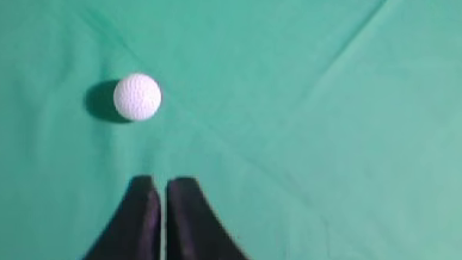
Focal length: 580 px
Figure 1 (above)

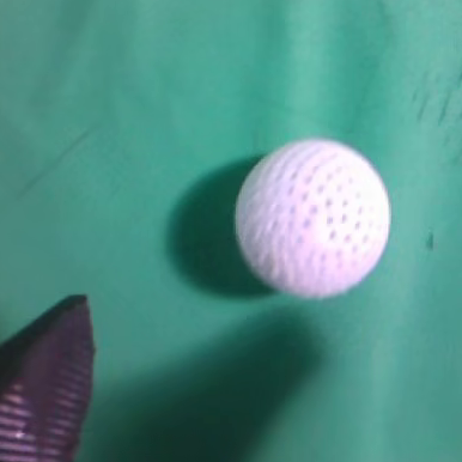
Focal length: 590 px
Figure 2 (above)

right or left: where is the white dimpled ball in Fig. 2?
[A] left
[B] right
[B]
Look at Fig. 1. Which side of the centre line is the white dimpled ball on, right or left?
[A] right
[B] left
[B]
